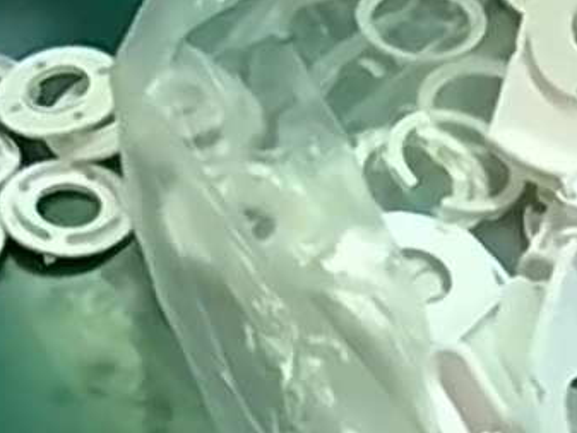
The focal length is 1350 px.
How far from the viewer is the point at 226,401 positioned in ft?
1.125

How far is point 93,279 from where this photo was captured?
448 millimetres

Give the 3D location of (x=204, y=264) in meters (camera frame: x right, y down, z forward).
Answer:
(-0.026, 0.015, 0.429)

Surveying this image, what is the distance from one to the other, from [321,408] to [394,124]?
0.577ft

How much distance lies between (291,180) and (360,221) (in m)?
0.031

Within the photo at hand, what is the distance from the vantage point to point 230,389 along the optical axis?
1.134 ft

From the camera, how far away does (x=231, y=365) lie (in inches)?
13.85

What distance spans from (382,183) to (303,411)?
0.473 feet

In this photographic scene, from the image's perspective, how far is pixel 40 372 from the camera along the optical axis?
0.424 metres

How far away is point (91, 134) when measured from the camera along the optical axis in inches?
18.82

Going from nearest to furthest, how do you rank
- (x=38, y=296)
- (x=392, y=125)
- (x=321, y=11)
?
1. (x=38, y=296)
2. (x=392, y=125)
3. (x=321, y=11)

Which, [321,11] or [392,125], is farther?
[321,11]

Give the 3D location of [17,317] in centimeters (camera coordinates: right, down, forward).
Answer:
(-8.4, 3.2, 43.3)

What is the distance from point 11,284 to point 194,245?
0.061m

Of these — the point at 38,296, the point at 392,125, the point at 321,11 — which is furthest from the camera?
the point at 321,11

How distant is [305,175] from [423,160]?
0.156 feet

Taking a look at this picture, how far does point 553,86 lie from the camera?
456mm

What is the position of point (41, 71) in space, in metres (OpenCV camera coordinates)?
(-0.088, -0.053, 0.500)

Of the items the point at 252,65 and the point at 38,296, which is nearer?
the point at 38,296

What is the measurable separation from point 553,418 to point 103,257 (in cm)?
16.7

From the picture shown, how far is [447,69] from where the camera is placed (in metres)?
0.518

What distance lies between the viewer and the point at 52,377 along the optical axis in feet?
1.389

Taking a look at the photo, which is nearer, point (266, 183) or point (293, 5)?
point (266, 183)
